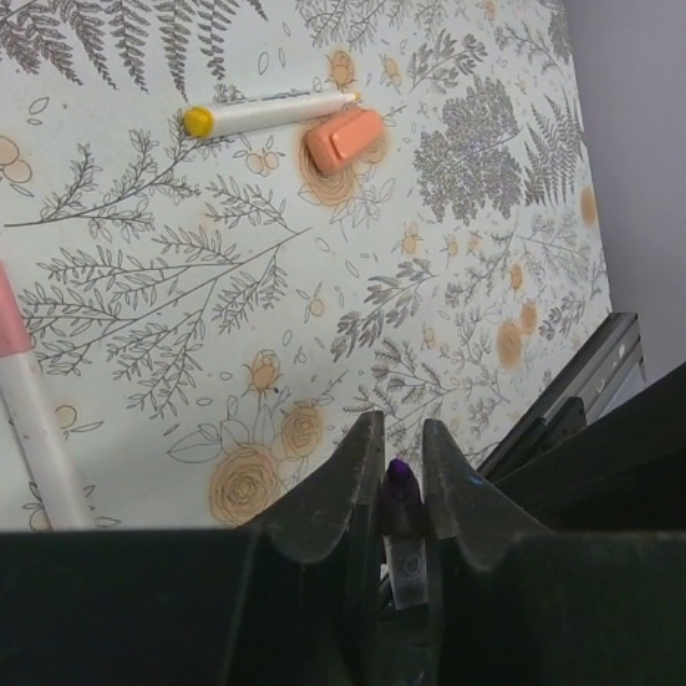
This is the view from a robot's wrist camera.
(1) Up or down: where is the white-pink pen @ (19, 387) in the image relative to the orange pen cap @ (344, 140)?
Solution: down
(2) The orange pen cap @ (344, 140) stays where it is. Does the purple pen @ (399, 484) need to move up or down in the image to get there?
Solution: up
(3) Compared to the white-pink pen @ (19, 387), is the orange pen cap @ (344, 140) more to the left or to the right in this photo?
Solution: right
(4) Which way must the purple pen @ (399, 484) move to reach the white-pink pen @ (19, 387), left or right?
Solution: left
(5) Is the width of the orange pen cap @ (344, 140) smaller than 1 cm?
Solution: Nope
